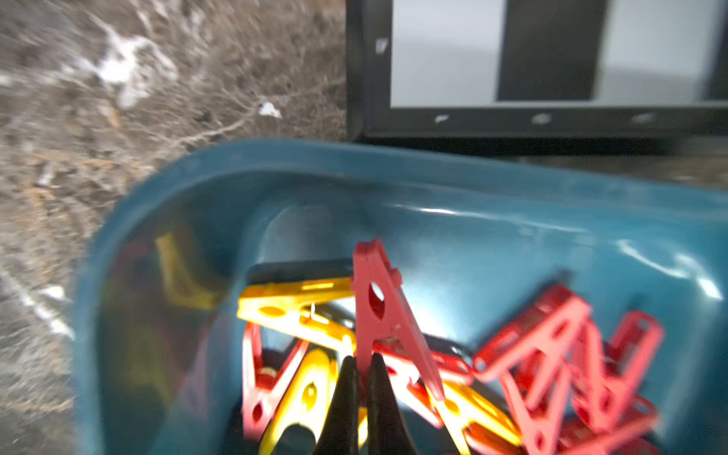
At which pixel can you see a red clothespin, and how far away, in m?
(400, 327), 0.077 m

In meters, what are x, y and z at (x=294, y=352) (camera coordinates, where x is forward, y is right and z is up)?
(0.123, -0.030, -0.059)

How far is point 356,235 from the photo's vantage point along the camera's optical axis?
0.381 feet

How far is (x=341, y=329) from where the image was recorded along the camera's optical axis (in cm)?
12.3

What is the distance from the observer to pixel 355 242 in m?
0.117

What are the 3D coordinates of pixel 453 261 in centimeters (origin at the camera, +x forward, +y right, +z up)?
(11.8, 4.4, -1.7)

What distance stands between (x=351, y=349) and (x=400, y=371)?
2.4cm

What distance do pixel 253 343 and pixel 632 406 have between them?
19.2 cm

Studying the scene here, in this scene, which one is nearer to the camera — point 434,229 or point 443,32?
point 443,32

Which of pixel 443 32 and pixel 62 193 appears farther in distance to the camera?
pixel 62 193

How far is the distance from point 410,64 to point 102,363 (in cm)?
11.3

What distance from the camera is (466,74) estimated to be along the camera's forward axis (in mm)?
79

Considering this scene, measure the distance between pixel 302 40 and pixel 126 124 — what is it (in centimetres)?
8.5

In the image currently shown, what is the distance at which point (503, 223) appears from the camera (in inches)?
4.47

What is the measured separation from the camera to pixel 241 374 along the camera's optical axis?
5.09 inches

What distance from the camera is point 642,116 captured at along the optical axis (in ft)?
0.263

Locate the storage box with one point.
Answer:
(473, 189)

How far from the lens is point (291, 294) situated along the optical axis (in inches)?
4.43

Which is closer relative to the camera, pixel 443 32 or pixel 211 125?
pixel 443 32
